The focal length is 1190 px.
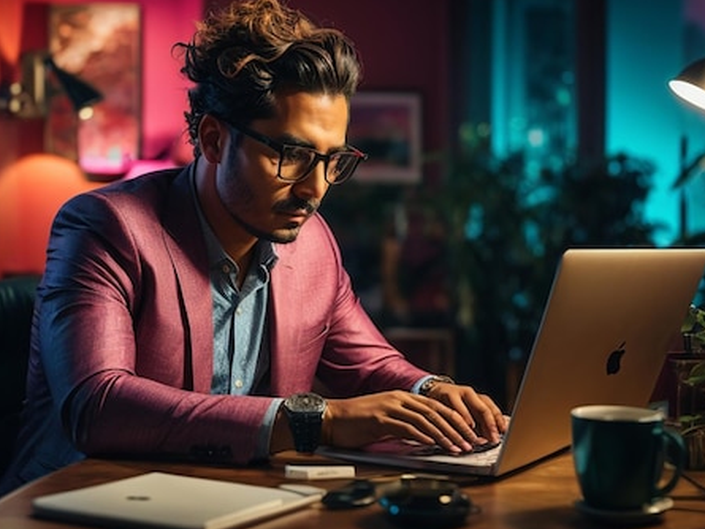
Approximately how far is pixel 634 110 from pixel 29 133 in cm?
305

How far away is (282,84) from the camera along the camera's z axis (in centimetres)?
201

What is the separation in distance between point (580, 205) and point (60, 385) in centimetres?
338

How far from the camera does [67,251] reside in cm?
190

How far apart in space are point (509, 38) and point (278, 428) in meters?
4.97

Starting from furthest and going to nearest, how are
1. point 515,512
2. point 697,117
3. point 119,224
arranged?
point 697,117 > point 119,224 > point 515,512

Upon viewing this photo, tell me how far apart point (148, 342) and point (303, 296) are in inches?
14.2

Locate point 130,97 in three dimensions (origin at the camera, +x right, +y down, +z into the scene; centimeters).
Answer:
(-117, -88, 624)

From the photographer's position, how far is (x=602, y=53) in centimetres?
537

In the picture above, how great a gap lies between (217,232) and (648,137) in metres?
3.46

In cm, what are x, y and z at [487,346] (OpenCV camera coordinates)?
(60, 37, 532)

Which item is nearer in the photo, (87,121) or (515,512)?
(515,512)

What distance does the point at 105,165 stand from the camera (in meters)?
6.13

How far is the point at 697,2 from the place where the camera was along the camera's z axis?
4750mm

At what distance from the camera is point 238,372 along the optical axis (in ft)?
7.00

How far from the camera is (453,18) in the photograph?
250 inches

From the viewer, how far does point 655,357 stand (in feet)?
5.67

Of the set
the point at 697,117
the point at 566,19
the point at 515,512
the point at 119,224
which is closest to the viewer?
the point at 515,512

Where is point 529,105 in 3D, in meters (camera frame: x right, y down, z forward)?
(0.90, -0.81, 6.01)

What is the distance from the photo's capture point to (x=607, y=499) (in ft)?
4.12

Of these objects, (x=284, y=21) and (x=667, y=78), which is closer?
(x=284, y=21)

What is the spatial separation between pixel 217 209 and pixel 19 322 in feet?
1.51

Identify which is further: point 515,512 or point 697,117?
point 697,117
